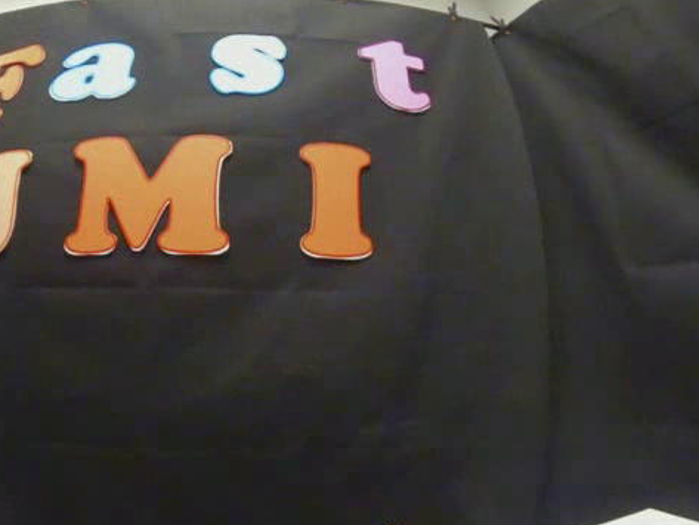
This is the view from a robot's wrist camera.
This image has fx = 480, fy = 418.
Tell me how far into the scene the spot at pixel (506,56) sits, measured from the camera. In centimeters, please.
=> About 139.6 centimeters
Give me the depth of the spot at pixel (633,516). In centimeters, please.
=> About 60.8 centimeters
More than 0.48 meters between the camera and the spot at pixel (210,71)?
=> Yes
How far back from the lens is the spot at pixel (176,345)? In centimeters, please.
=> About 97.9 centimeters
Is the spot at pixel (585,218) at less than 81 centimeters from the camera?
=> No
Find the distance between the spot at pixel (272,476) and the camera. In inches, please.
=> About 38.0 inches
